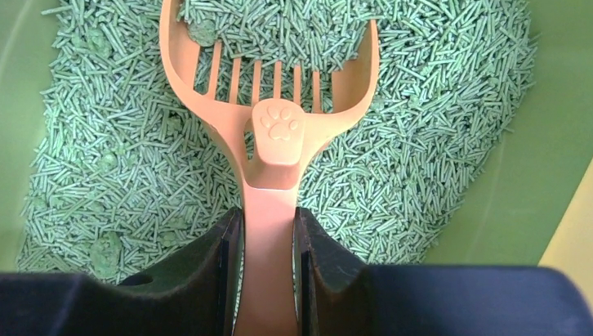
Measure the spot at x=347, y=240 to the spot at x=179, y=199, straight line. (in centimetres) Leave out the unit.
=> 10.4
Measure the spot at x=443, y=165 to the spot at x=90, y=33, straight line. (in centimetres) Leave out the unit.
=> 20.4
Measure the spot at x=20, y=242 to the spot at x=286, y=141, straight line. (in centimetres) Leave out the unit.
=> 17.8
How far is the spot at x=179, y=199 from me, looking through this camera, in centimetres? Leave out the unit.
=> 19.4
Estimate depth: the spot at x=90, y=33. (in centimetres) Leave out the unit.
=> 16.2
